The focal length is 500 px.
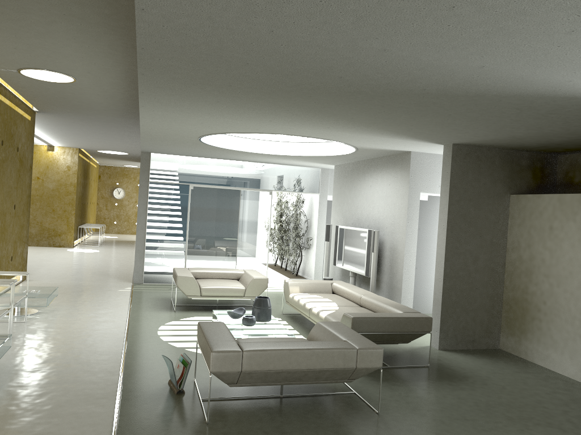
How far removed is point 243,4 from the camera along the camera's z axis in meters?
2.48

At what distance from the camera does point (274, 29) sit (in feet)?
9.18

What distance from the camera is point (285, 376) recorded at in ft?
13.6

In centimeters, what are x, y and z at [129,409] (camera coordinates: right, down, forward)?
(-131, 156, 409)

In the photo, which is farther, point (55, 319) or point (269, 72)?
point (55, 319)

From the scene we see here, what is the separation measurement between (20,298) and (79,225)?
40.3 feet

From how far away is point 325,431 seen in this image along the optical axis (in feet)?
12.8

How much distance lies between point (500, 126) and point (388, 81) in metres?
2.02

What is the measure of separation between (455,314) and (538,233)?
1.46m

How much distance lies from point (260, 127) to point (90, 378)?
11.1ft

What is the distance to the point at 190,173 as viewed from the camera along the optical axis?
1054cm

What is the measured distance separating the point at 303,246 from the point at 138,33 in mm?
9325

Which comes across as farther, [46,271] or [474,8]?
[46,271]

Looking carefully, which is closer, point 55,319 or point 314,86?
point 314,86

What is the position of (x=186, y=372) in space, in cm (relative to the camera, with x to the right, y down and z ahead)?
(-93, 139, 452)

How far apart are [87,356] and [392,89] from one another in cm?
413

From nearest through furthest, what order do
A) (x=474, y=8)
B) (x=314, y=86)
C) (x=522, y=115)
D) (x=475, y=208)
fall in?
(x=474, y=8) < (x=314, y=86) < (x=522, y=115) < (x=475, y=208)

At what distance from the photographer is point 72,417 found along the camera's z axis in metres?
3.87

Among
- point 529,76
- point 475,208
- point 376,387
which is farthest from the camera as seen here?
point 475,208

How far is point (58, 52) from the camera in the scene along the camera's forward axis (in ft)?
18.5

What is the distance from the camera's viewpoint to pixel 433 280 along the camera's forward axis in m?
7.90

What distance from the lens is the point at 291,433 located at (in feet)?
12.6

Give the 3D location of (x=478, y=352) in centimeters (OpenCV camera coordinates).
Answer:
(246, 177, 659)
